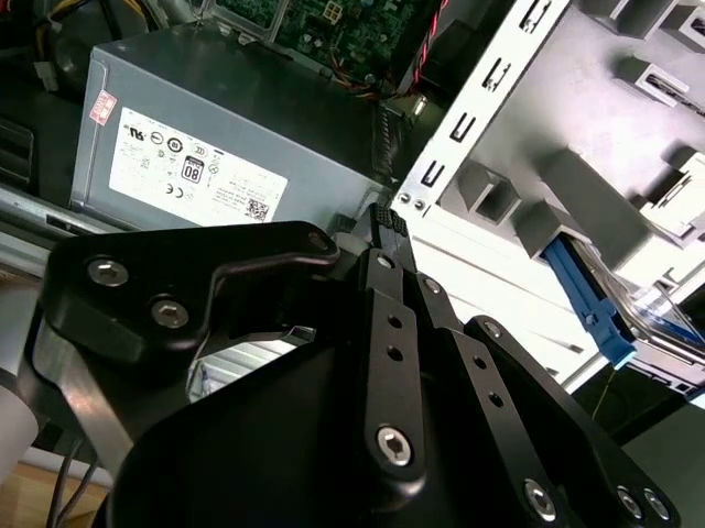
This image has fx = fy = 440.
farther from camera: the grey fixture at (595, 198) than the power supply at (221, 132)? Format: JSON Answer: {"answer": true}
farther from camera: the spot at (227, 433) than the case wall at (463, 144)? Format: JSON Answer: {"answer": false}
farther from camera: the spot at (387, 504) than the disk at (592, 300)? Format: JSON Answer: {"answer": false}
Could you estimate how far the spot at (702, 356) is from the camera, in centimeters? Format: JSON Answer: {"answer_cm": 27.3}
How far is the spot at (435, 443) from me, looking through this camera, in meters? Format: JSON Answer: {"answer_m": 0.078}
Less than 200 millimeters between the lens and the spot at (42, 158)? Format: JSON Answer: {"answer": false}
